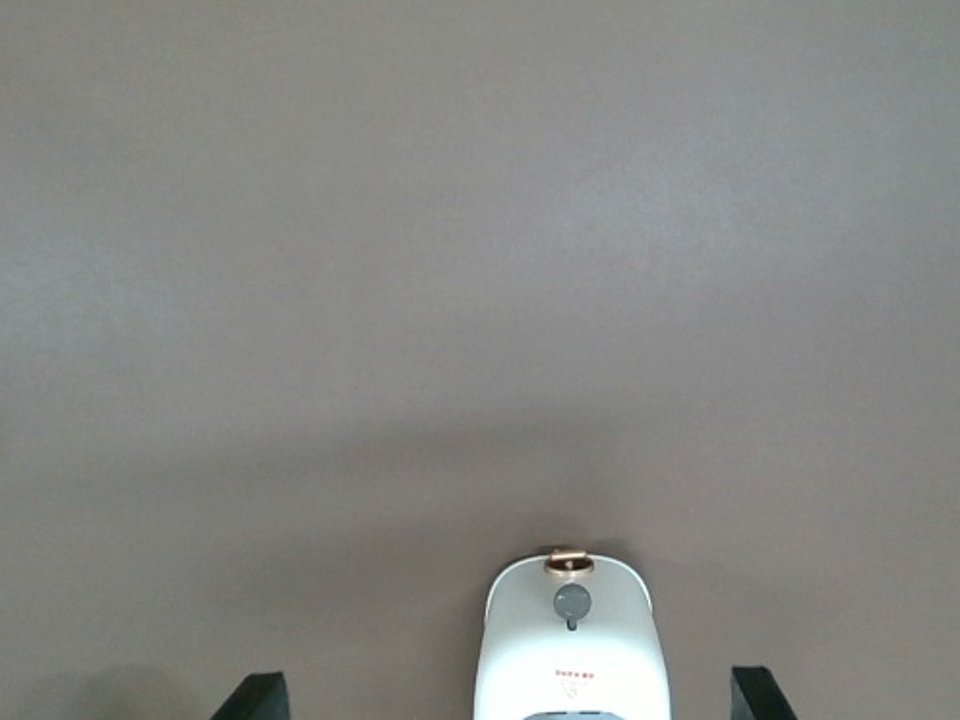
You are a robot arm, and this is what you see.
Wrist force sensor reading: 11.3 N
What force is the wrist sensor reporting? The wrist sensor is reporting a force of 11.3 N.
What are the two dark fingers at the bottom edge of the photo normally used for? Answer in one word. Gripping
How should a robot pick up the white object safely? Make sure it is cool and unplugged if it is powered, then grip it gently by its sides, clear of the parts on its rounded end.
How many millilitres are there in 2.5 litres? There are 2,500 millilitres in 2.5 litres.
Estimate depth: the toaster at (571, 719). I need it in centimetres. 48.7
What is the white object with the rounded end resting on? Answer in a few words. A plain grey-brown surface
For alignment with the toaster at (571, 719), how much vertical motion in the tool frame does the gripper need (centimetres)? Count up as positive. -17.9
how far sideways is the toaster at (571, 719) from the tool tip
I need it in centimetres. Use signs: + is left. -2.1
